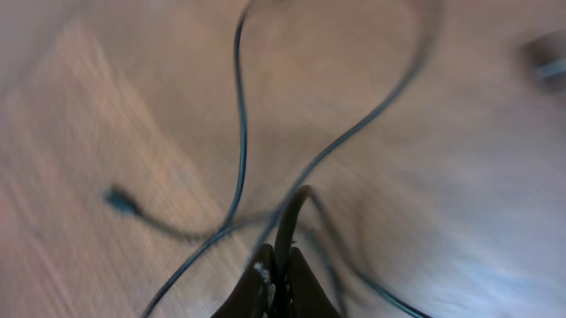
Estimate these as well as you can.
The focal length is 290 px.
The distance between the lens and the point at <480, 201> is 17.7 centimetres.
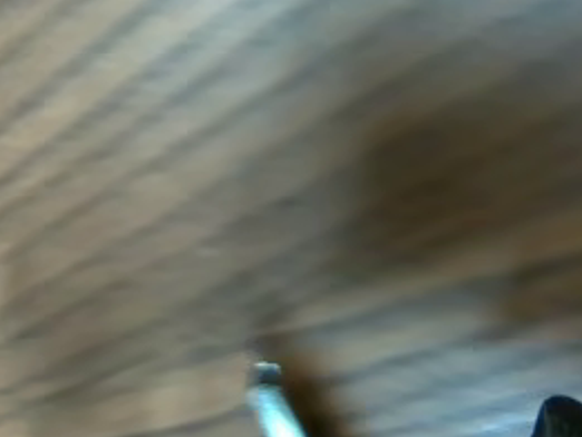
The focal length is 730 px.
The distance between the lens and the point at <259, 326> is 13.2 centimetres.
